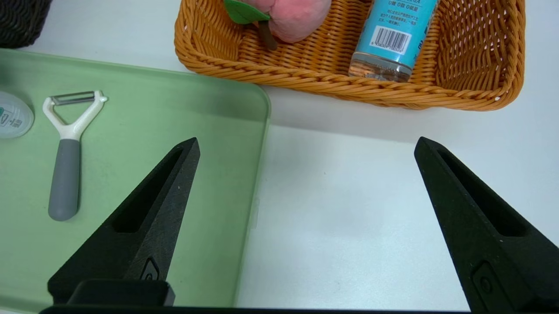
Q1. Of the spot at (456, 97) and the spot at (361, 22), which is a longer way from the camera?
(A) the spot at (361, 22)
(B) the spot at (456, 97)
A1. A

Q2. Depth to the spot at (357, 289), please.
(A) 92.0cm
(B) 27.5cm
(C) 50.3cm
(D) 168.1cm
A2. B

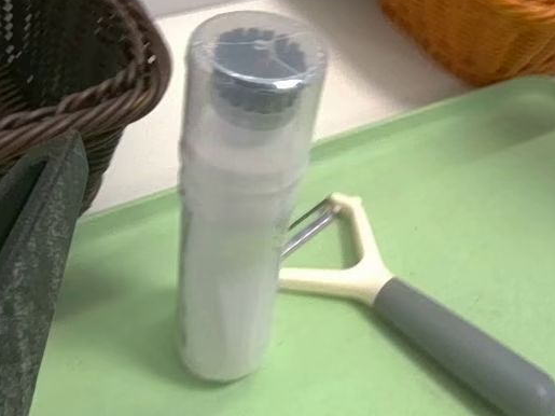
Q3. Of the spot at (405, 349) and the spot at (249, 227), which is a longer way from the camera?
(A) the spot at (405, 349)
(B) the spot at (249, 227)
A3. A

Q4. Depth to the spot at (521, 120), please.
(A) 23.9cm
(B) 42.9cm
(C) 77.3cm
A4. B

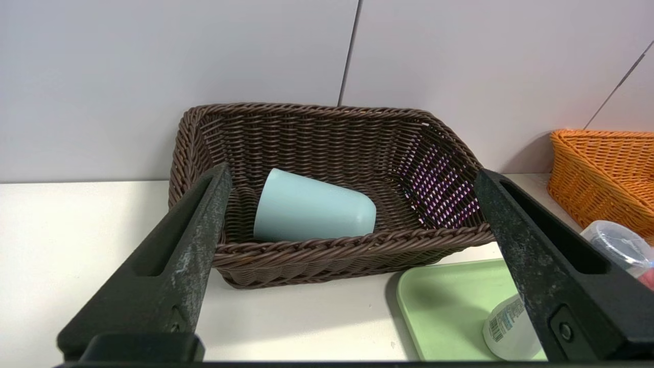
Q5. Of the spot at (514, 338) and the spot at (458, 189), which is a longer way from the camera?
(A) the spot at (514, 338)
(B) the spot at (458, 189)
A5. B

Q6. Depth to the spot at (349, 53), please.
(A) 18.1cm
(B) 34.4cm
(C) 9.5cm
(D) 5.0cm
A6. B

